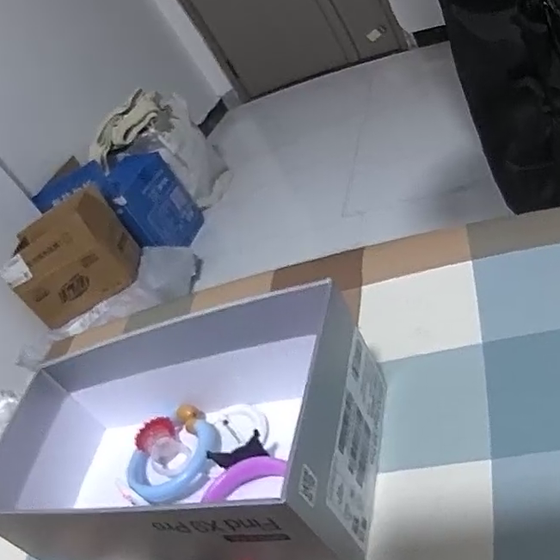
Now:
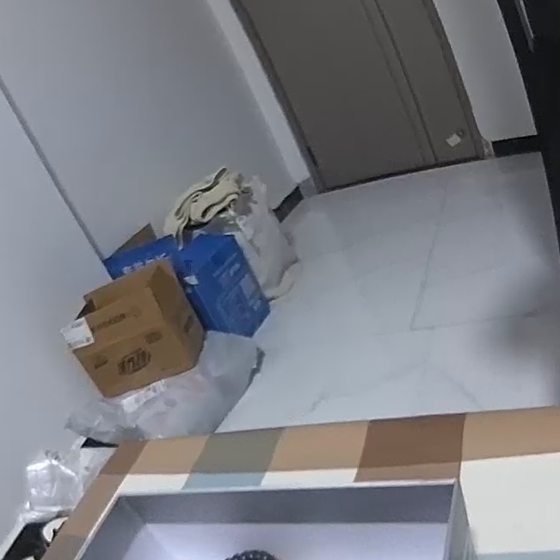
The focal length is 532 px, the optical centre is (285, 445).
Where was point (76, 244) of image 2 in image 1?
[2, 188]
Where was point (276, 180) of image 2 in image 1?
[198, 96]
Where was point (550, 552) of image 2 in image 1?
[453, 350]
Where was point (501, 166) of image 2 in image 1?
[424, 55]
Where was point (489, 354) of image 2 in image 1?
[423, 230]
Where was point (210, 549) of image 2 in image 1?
[132, 408]
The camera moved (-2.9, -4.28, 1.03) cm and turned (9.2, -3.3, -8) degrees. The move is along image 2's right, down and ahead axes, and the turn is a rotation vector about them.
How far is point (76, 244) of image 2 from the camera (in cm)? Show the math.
Match in image 1: (2, 188)
Lens distortion: too large to triangulate
Depth by eye: about 124.1 cm
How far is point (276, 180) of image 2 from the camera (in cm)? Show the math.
Match in image 1: (198, 96)
Lens distortion: too large to triangulate
Depth by eye: about 222.0 cm
